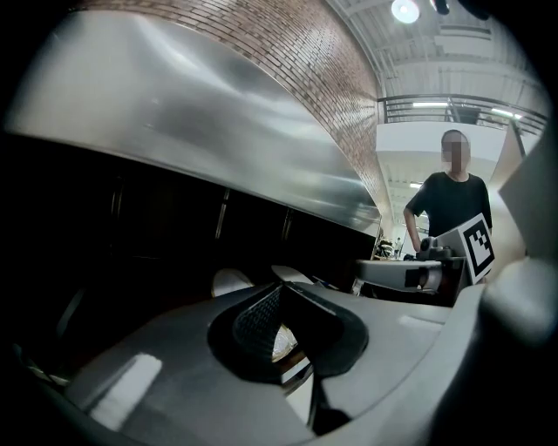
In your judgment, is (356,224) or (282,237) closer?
(356,224)

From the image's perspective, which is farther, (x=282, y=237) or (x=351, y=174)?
(x=282, y=237)

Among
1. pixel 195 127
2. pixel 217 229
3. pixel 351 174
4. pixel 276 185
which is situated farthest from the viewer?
pixel 217 229

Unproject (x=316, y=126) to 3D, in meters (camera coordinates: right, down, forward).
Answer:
(0.031, -0.080, 0.097)

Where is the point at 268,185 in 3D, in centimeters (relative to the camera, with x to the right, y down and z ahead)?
(-0.7, -2.2, 8.3)

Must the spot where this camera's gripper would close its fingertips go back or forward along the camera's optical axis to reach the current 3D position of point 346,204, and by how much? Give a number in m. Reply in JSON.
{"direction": "forward", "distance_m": 0.054}

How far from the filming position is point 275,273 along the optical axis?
0.426 meters

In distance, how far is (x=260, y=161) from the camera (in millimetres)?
75

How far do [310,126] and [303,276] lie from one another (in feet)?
1.531

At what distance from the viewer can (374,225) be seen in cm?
33.0

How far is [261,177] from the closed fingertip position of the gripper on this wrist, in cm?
8.8

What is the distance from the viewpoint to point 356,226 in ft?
0.697

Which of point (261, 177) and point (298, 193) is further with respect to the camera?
point (298, 193)

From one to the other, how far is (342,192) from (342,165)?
3.2 centimetres

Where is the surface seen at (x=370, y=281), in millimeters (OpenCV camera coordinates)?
(101, 70, 123)

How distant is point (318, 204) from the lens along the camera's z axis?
123mm

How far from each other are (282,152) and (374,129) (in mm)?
2818

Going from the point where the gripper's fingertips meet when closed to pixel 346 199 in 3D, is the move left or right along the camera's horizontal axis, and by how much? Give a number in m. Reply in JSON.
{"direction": "right", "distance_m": 0.080}

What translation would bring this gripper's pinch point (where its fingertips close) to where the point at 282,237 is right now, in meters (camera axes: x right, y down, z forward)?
(0.003, 0.043, 0.602)

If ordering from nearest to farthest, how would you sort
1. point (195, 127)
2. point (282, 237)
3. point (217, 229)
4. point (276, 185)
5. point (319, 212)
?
point (195, 127)
point (276, 185)
point (319, 212)
point (217, 229)
point (282, 237)

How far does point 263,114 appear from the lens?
6.8 centimetres

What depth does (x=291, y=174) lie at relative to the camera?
9.3 cm

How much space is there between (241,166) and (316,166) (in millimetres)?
69

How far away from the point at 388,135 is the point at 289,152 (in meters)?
2.925

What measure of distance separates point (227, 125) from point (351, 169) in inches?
6.19

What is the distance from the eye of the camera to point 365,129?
1503 millimetres

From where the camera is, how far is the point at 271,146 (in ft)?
0.253
